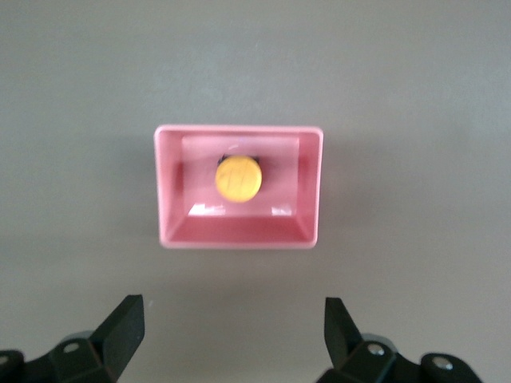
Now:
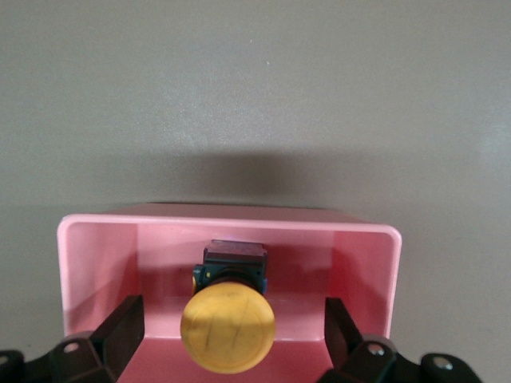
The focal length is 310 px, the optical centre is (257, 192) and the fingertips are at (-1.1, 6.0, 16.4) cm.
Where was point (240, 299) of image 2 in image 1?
[244, 161]
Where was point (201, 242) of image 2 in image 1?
[220, 154]
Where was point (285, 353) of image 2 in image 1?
[272, 219]
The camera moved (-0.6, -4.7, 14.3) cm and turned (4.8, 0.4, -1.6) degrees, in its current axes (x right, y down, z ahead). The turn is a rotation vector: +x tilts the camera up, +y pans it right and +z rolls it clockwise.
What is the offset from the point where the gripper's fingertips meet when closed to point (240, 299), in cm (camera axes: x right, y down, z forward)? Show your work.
In image 1: (244, 161)
Lens distortion: small
With the camera's turn undone = (244, 161) rotated by (-4.8, -0.4, 1.6) degrees = (242, 187)
Disparity in y = 187 − 299 = -112 px
Pixels from centre = 187 − 192 = -5 px
Depth = (focal length × move down − pixels from centre × move ahead) / disparity = (310 × (-4.7) − (-5) × 14.3) / (-112) = (-1457 − (-71.5)) / (-112) = -1385.5 / (-112) = 12.4 cm
Right of the camera = (x − centre x) × depth / focal length = (240 − 257) × 12.4 / 310 = -0.7 cm
Down from the camera = (y − centre y) × depth / focal length = (299 − 192) × 12.4 / 310 = 4.3 cm
Offset = (right, down, depth) − fingertips = (-0.7, 4.3, 12.4) − (-1.1, 6.0, 16.4) = (0.4, -1.7, -4.0) cm
Between the fingers? no
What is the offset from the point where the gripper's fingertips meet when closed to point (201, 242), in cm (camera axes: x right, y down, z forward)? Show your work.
In image 1: (220, 154)
Lens distortion: small
With the camera's turn undone = (220, 154) rotated by (-4.8, -0.4, 1.6) degrees = (219, 179)
Disparity in y = 179 − 242 = -63 px
Pixels from centre = 179 − 192 = -13 px
Depth = (focal length × move down − pixels from centre × move ahead) / disparity = (310 × (-4.7) − (-13) × 14.3) / (-63) = (-1457 − (-185.9)) / (-63) = -1271.1 / (-63) = 20.2 cm
Right of the camera = (x − centre x) × depth / focal length = (201 − 257) × 20.2 / 310 = -3.6 cm
Down from the camera = (y − centre y) × depth / focal length = (242 − 192) × 20.2 / 310 = 3.3 cm
Offset = (right, down, depth) − fingertips = (-3.6, 3.3, 20.2) − (-1.1, 6.0, 16.4) = (-2.5, -2.7, 3.8) cm
Between the fingers? no
